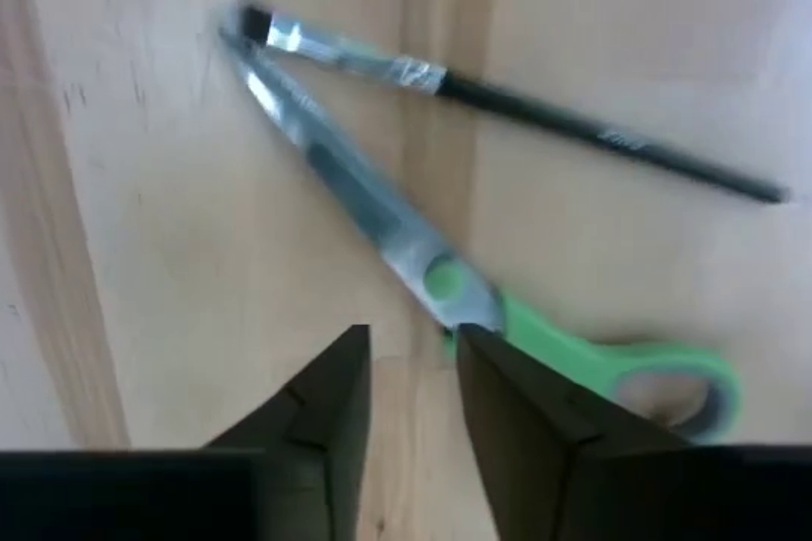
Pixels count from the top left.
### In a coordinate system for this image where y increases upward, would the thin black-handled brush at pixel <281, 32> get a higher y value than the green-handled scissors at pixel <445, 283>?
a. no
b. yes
b

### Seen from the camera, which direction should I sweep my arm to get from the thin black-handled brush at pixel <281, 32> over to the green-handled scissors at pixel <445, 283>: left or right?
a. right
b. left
a

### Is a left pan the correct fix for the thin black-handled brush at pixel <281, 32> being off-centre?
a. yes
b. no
a

